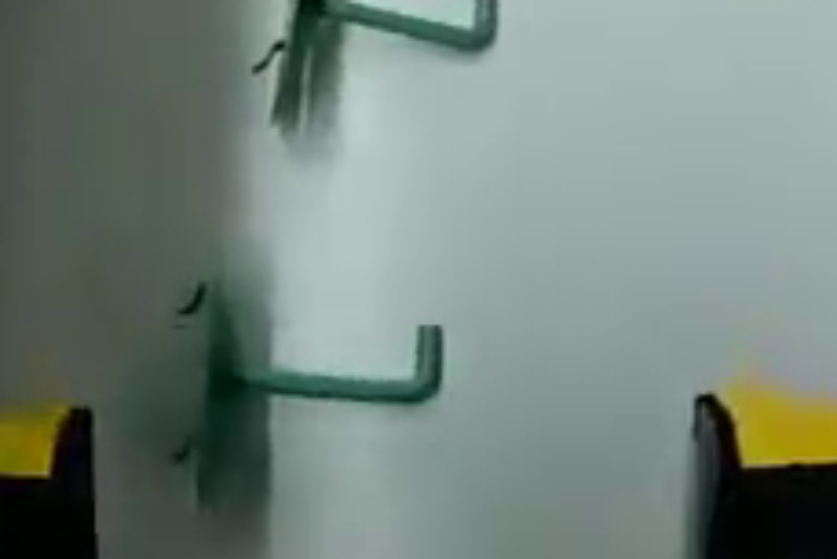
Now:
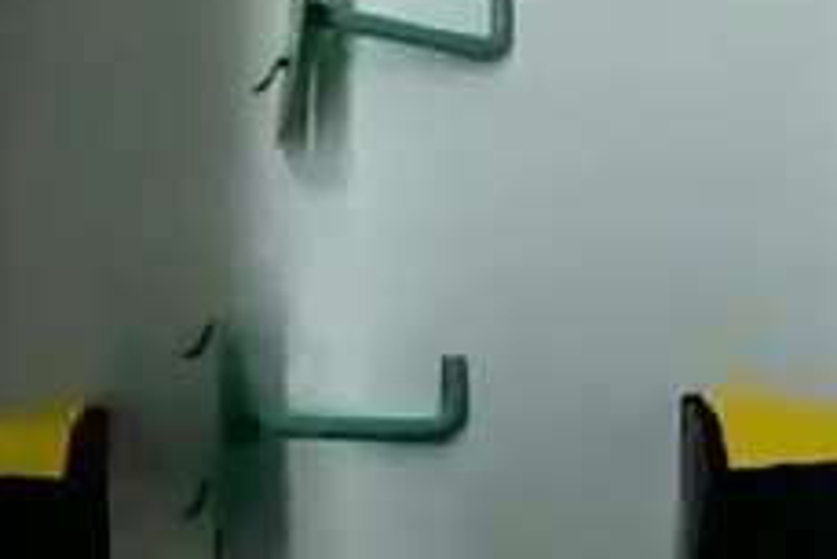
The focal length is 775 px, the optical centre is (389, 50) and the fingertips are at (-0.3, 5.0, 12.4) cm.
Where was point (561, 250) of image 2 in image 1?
[539, 231]
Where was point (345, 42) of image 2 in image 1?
[339, 29]
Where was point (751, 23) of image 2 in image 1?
[732, 25]
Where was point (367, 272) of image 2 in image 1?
[354, 244]
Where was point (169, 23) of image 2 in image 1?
[176, 10]
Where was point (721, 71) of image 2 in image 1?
[701, 69]
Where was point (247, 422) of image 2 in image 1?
[233, 380]
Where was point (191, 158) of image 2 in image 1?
[192, 134]
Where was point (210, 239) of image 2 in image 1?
[205, 208]
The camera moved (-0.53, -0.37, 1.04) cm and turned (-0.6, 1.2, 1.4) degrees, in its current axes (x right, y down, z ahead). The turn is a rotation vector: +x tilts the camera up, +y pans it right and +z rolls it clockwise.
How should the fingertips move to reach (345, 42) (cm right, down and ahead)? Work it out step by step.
Match in image 1: (339, 29)
Lens distortion: small
Without the rotation = (339, 29) rotated by (0.6, -1.2, -1.4) degrees = (322, 22)
Shift in x = 322 − 345 = -23 px
Pixels from centre = 322 − 389 = -67 px
Depth = (focal length × move right − pixels from centre × move ahead) ÷ shift = (775 × (-0.53) − (-67) × 1.04) ÷ (-23) = (-410.75 − (-69.68)) ÷ (-23) = -341.07 ÷ (-23) = 14.8 cm
Right of the camera = (x − centre x) × depth ÷ focal length = (345 − 389) × 14.8 ÷ 775 = -0.8 cm
Down from the camera = (y − centre y) × depth ÷ focal length = (42 − 50) × 14.8 ÷ 775 = -0.2 cm
Offset = (right, down, depth) − fingertips = (-0.8, -0.2, 14.8) − (-0.3, 5.0, 12.4) = (-0.5, -5.2, 2.4) cm
Between the fingers? no
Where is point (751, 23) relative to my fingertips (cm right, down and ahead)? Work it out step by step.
Match in image 1: (732, 25)
Lens distortion: too large to triangulate
Estimated depth ≈ 14.8 cm
Right of the camera ≈ 7.5 cm
Down from the camera ≈ -0.6 cm
Offset = (right, down, depth) − fingertips = (7.5, -0.6, 14.8) − (-0.3, 5.0, 12.4) = (7.8, -5.6, 2.4) cm
Between the fingers? no
